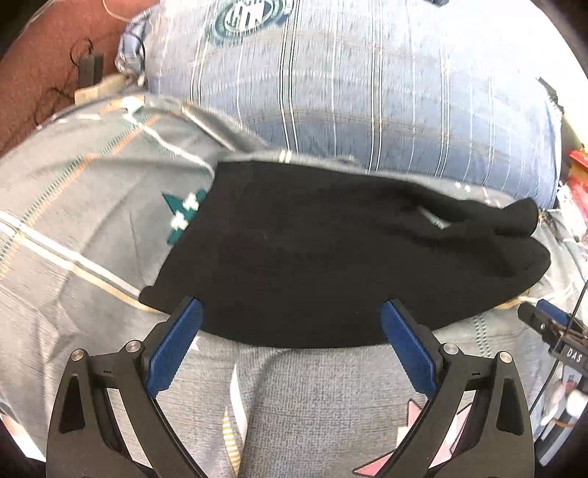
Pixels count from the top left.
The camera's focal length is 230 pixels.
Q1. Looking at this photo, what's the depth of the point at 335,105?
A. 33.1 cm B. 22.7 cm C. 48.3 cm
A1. A. 33.1 cm

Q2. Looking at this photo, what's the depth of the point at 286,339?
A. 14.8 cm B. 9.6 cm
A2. A. 14.8 cm

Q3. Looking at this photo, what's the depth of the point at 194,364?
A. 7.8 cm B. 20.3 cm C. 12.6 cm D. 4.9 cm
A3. C. 12.6 cm

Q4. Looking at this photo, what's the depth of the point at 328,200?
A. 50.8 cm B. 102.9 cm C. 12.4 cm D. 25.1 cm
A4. D. 25.1 cm

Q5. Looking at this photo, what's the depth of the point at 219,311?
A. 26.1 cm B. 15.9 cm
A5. B. 15.9 cm

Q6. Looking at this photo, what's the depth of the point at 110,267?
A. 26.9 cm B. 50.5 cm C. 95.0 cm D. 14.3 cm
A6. D. 14.3 cm

